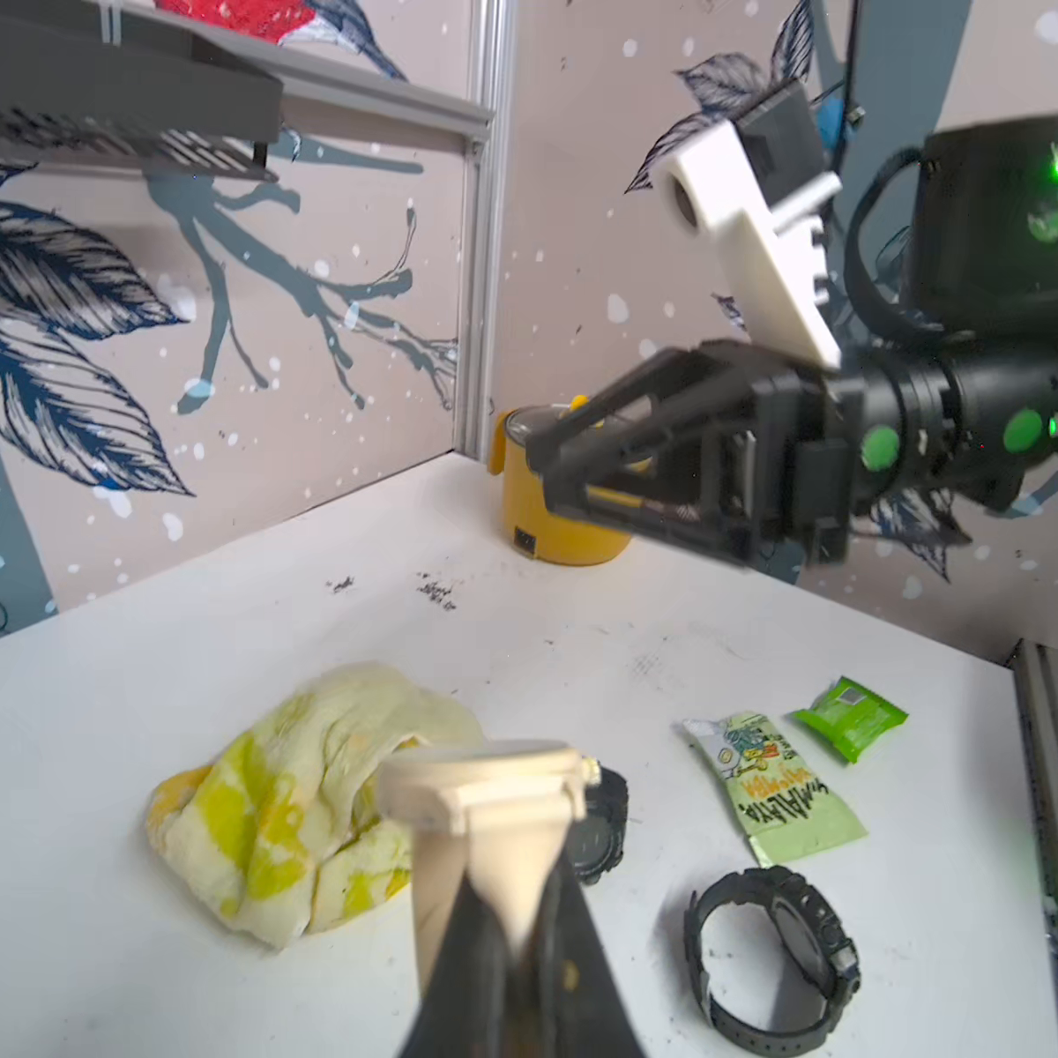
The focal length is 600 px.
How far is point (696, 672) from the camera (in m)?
0.526
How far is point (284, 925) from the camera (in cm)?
30.0
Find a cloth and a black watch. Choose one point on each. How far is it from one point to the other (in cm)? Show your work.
Cloth: pixel (268, 828), depth ≈ 31.4 cm
Black watch: pixel (821, 949), depth ≈ 29.1 cm
Gap across the image ≈ 28.5 cm
Depth gap = 31.4 − 29.1 = 2.3 cm
Straight-line distance = √(gap across the image² + depth gap²) = √(28.5² + 2.3²) = 28.6 cm
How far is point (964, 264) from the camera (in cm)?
21.3
